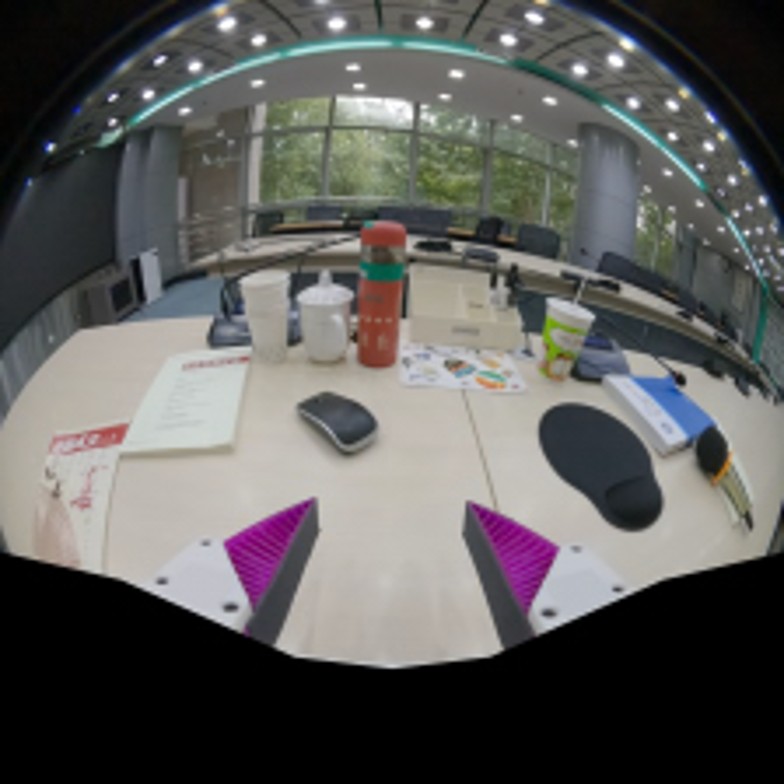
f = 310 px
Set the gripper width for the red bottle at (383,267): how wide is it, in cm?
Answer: 6.0 cm wide.
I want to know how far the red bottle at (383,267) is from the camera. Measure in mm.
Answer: Somewhere near 400 mm.
